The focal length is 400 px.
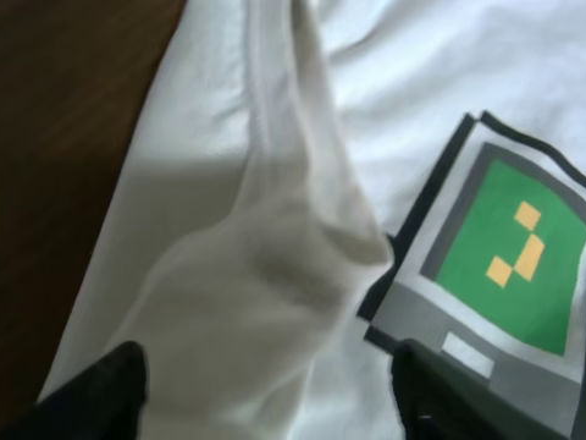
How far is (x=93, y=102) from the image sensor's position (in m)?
0.15

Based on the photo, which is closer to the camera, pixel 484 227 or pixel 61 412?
pixel 61 412

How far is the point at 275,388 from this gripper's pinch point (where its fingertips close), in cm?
4.8

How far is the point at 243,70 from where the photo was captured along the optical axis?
16.2 cm

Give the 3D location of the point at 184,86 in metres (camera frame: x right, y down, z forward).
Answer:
(-0.044, -0.054, 0.157)

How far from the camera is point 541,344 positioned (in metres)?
0.16

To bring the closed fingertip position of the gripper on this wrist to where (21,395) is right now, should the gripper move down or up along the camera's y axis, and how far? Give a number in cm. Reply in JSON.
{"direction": "down", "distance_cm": 2.6}

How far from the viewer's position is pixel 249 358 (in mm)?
136

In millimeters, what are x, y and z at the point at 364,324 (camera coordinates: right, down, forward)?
(26, 39, 149)

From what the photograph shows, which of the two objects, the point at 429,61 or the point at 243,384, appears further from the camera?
the point at 429,61

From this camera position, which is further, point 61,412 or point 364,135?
point 364,135

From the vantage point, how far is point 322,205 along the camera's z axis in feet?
0.51

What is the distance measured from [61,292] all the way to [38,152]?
54 mm

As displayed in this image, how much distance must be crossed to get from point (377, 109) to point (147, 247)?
0.11 meters

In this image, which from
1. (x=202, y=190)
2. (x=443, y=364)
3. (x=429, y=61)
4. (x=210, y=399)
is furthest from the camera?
(x=429, y=61)

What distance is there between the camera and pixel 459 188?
166 millimetres

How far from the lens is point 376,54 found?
172 mm

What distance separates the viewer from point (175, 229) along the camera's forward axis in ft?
0.48

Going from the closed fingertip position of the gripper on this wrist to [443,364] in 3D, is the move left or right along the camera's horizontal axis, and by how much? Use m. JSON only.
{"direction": "right", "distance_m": 0.036}

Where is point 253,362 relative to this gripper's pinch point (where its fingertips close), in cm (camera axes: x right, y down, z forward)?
(-0.7, 1.5, 4.1)

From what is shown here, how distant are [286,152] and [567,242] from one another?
12.0 centimetres

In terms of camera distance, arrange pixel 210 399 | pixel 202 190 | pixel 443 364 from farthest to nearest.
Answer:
pixel 202 190
pixel 210 399
pixel 443 364

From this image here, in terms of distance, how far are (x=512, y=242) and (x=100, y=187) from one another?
16.3 cm

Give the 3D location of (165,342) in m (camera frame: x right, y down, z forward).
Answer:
(-0.044, 0.042, 0.135)

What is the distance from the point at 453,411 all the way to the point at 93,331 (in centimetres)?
12.0

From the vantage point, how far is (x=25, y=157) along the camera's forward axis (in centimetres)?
14.4
